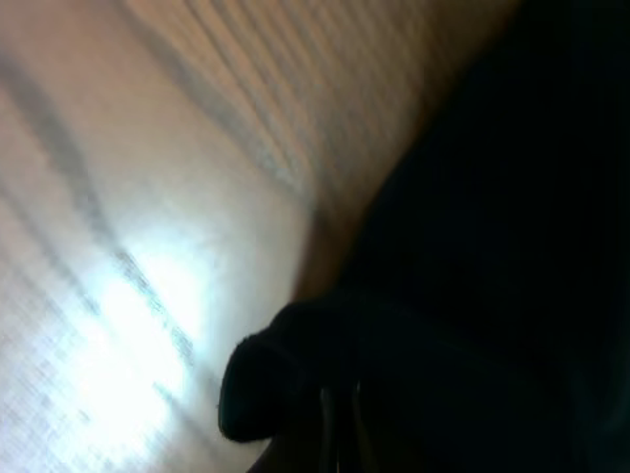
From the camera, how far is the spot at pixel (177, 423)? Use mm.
about 165 mm

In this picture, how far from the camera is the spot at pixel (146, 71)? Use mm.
about 145 mm

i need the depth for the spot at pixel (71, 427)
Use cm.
about 16.3 cm

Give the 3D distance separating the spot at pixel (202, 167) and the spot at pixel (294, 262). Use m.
about 0.046 m

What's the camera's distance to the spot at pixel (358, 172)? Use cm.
about 15.3 cm

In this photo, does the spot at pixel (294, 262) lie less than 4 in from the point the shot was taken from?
nope

